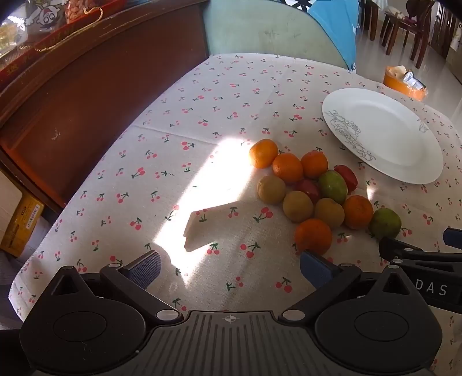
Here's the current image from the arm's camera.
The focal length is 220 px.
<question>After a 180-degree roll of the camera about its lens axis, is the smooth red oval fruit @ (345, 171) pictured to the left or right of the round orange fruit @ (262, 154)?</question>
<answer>left</answer>
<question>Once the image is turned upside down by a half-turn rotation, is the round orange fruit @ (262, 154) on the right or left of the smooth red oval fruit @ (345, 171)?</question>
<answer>right</answer>
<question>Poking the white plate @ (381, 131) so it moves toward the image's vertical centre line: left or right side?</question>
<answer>right</answer>
